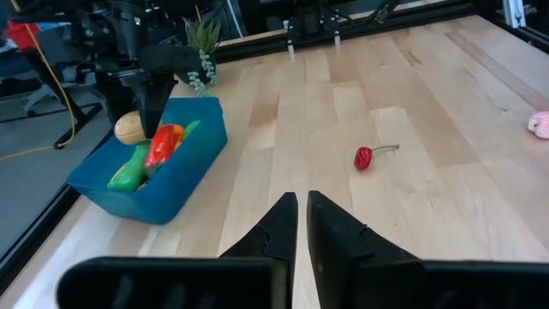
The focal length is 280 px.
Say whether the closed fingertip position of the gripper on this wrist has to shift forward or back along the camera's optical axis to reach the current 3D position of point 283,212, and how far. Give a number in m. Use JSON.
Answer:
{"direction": "back", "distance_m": 0.024}

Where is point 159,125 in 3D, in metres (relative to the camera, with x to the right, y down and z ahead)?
(-0.156, -0.042, 0.368)

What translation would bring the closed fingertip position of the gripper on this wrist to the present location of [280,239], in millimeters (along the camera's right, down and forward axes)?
(-9, 1, -41)

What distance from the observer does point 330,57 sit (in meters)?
0.58

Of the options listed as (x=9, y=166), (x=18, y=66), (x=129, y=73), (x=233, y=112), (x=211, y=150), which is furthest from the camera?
(x=18, y=66)

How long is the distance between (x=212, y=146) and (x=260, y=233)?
1.083ft

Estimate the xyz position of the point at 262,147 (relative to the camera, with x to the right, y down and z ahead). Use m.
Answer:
(-0.020, -0.015, 0.399)

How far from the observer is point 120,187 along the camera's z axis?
12.54 inches

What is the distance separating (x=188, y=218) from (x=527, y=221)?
0.33 m

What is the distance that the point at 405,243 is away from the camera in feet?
0.81

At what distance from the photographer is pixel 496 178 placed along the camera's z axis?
27.8 centimetres

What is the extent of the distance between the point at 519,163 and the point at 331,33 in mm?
470

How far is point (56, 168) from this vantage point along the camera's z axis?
2095 mm

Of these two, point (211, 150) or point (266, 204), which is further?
point (211, 150)

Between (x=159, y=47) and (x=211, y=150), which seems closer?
(x=159, y=47)

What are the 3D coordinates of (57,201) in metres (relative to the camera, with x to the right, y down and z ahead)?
(-0.300, 0.060, 0.377)

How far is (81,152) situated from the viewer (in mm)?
2213

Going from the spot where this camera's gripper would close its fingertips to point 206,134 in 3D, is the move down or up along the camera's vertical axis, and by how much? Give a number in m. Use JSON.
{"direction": "up", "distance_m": 0.050}

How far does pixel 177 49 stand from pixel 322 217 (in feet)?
0.92

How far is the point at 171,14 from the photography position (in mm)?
1024

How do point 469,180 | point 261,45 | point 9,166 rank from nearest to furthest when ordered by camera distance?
point 469,180, point 261,45, point 9,166

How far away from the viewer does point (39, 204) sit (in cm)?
178.6

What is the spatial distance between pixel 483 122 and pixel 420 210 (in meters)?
0.17

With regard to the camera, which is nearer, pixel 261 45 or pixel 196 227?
pixel 196 227

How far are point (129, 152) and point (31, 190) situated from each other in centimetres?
218.3

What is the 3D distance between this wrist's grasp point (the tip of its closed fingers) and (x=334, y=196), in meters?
0.20

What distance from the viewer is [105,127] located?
2.47 meters
